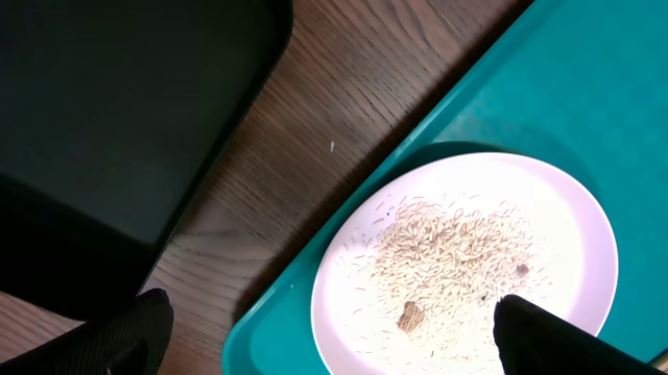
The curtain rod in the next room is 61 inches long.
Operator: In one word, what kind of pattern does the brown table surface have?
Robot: Woodgrain
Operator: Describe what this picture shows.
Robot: A pale pink round dish holding many small rice-like grains and a few brown bits sits in a teal tray on a dark wooden surface, with a black tray to the left and dark gripper tips at the bottom edge.
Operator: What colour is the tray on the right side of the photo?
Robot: Teal green
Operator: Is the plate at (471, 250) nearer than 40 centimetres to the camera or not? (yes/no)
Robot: Yes.
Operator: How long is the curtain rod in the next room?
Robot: 61 inches
